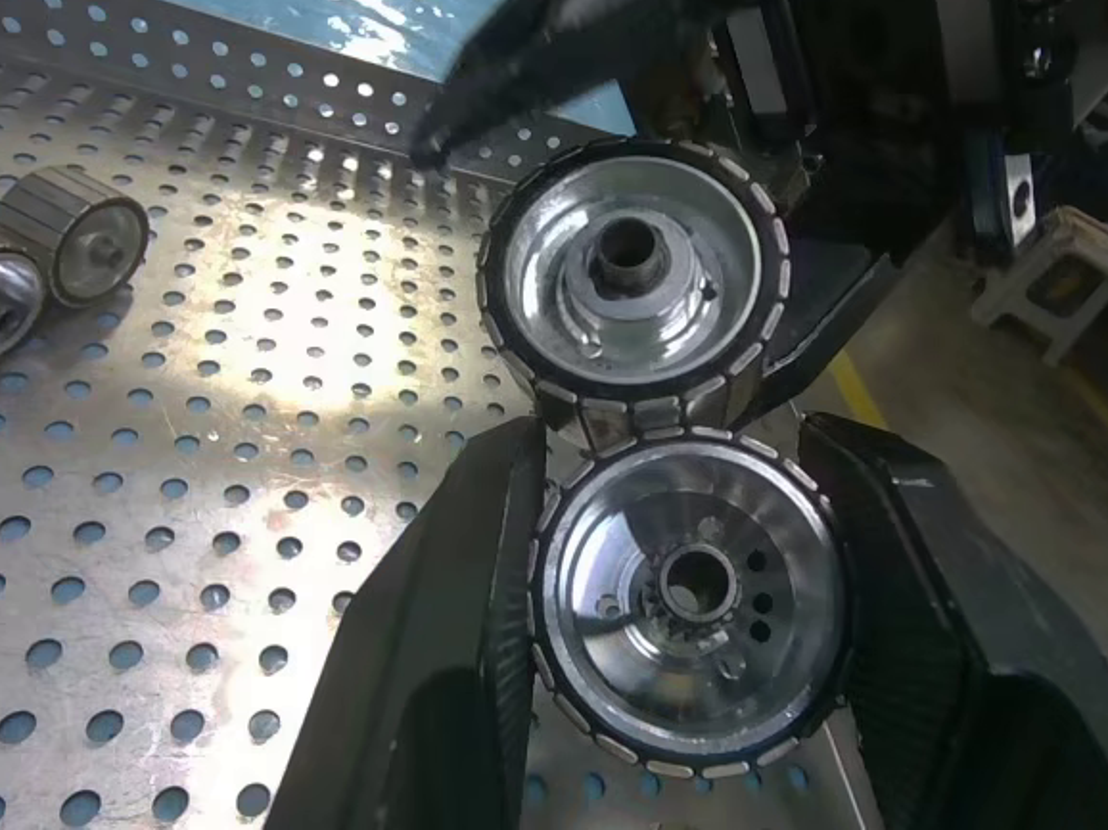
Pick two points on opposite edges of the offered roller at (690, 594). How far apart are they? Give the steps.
Physical size ≈ 3.9 cm
Edges: (690, 432), (690, 777)
Size in the image = 777 − 432 = 345 px
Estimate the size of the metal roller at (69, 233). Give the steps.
Physical size ≈ 2.6 cm
Edges: (38, 261), (116, 192)
Size in the image = √((116 − 38)² + (261 − 192)²) = 104 px
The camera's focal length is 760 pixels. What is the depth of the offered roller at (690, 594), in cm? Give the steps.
Depth = focal length × physical size / size in the image = 760 × 3.9 / 345 = 8.6 cm
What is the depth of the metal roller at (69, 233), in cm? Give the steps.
Depth = focal length × physical size / size in the image = 760 × 2.6 / 104 = 19.0 cm
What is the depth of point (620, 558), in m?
0.09
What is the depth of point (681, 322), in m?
0.10
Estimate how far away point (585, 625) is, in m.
0.09
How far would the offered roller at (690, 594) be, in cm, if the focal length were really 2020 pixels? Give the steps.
Depth = focal length × physical size / size in the image = 2020 × 3.9 / 345 = 22.8 cm
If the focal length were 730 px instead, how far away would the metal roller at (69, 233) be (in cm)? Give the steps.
Depth = focal length × physical size / size in the image = 730 × 2.6 / 104 = 18.2 cm
